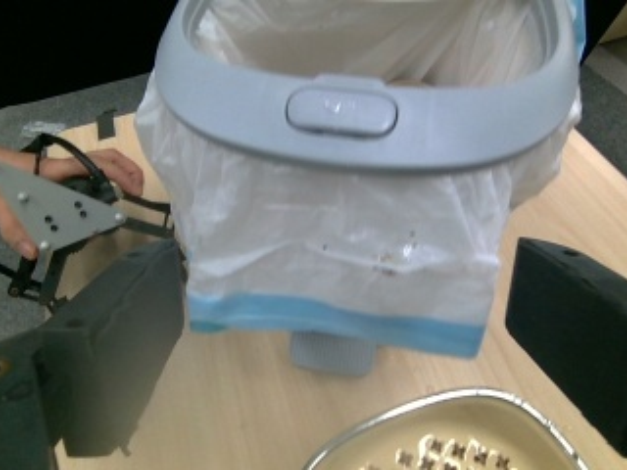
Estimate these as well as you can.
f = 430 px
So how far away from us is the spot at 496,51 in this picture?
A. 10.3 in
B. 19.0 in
A
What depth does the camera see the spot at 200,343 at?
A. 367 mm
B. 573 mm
A
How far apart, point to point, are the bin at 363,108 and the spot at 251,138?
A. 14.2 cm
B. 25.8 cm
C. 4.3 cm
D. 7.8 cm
C
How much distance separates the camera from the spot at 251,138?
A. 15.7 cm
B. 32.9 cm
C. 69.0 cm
A
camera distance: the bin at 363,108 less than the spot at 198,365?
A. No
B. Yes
B
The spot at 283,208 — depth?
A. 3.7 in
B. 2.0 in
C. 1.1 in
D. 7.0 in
D
